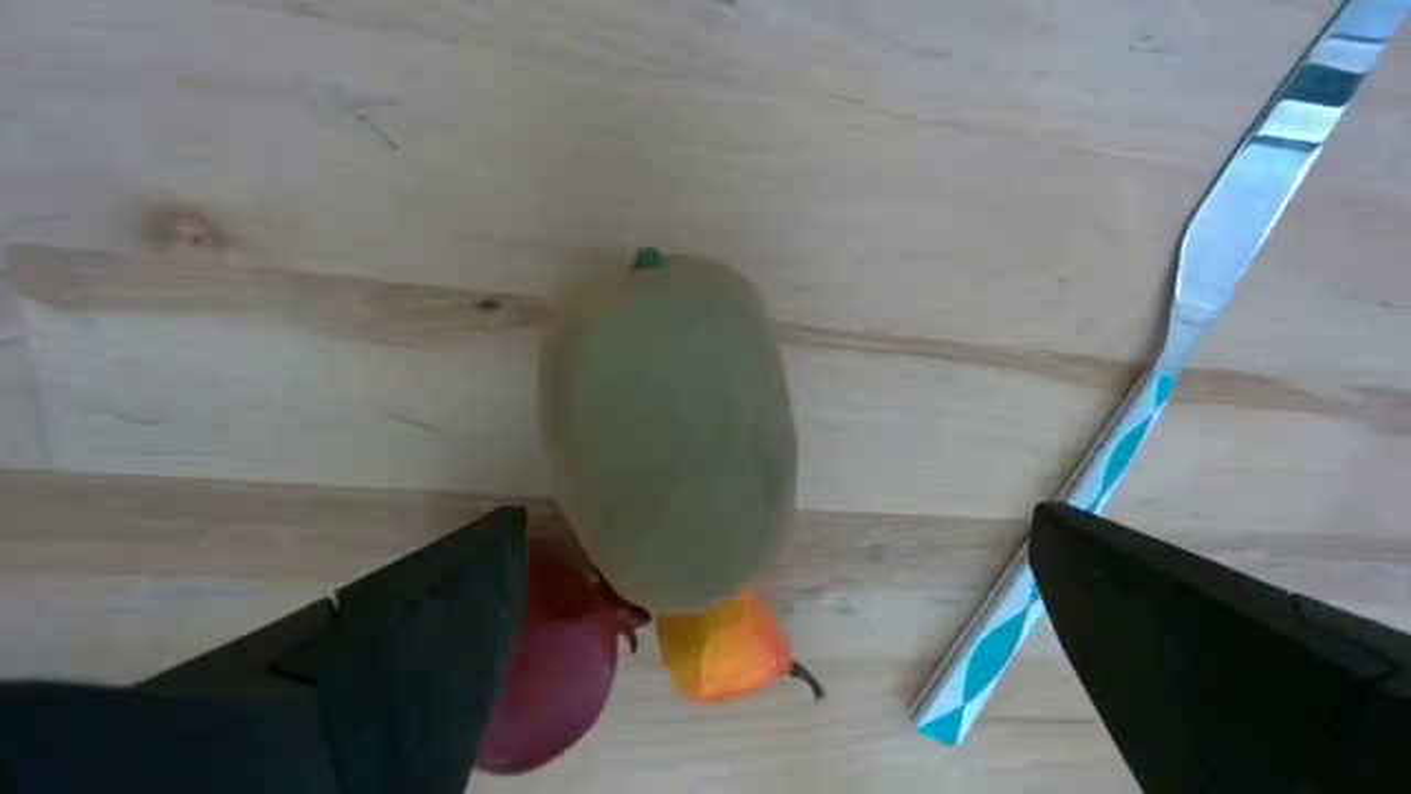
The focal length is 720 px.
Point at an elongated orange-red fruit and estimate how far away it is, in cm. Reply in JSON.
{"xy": [728, 653], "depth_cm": 16.6}
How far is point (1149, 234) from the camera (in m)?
0.17
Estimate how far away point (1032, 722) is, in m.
0.23
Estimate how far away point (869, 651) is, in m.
0.20
